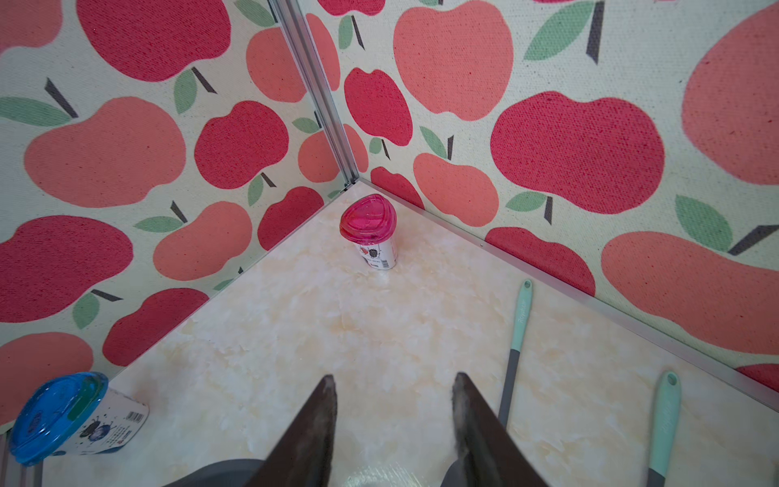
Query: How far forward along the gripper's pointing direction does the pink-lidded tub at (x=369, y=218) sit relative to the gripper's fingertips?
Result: 344 mm
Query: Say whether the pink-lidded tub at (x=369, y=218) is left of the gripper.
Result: yes
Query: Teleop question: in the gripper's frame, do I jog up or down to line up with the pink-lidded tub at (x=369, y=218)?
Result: down
